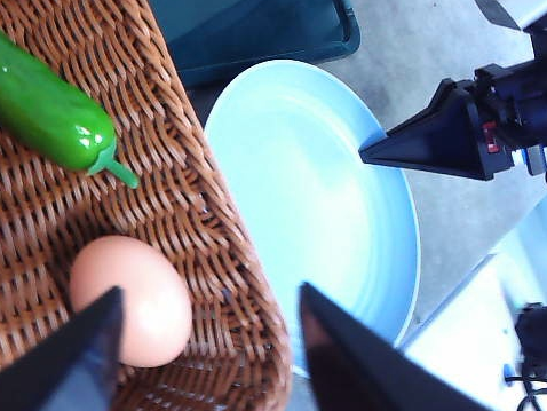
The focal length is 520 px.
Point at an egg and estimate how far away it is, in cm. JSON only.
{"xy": [156, 303], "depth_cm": 21.3}
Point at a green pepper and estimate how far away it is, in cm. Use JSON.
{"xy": [24, 97], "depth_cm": 21.2}
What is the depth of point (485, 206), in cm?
52.9
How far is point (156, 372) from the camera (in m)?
0.250
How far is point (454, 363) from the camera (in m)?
0.419
